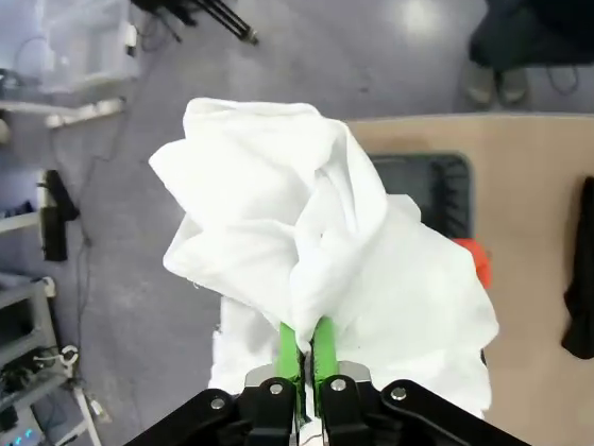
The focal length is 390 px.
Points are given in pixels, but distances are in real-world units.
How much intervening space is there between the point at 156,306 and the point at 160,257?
238 millimetres

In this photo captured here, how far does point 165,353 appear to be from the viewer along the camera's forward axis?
168.8cm

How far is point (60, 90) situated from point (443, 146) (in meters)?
1.723

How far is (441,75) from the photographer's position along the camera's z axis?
1.257 metres

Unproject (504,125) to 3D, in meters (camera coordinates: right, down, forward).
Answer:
(0.279, -0.131, 0.456)

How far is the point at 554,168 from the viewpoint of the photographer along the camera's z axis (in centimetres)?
44.7

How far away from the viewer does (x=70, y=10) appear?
1427 mm

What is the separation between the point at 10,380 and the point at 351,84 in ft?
7.457

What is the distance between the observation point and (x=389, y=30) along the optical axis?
127.1cm

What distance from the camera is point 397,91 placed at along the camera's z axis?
1.302m

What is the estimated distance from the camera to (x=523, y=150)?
455 mm

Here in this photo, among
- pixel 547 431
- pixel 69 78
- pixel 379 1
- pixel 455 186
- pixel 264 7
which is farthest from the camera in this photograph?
pixel 69 78

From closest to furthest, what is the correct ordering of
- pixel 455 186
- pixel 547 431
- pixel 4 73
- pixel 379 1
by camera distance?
pixel 455 186
pixel 547 431
pixel 379 1
pixel 4 73

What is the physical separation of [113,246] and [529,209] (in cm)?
169.3

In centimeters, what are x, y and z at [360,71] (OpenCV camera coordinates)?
(23.1, -55.3, 132.0)

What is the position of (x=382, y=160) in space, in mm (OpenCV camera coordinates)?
(90, -66, 400)

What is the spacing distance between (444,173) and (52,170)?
185.8 centimetres

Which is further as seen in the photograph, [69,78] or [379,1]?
[69,78]

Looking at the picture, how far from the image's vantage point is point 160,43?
147.6 centimetres

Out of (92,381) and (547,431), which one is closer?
(547,431)

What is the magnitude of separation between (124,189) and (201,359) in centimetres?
84.2

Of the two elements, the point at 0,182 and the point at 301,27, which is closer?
the point at 301,27

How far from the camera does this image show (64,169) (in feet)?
5.518
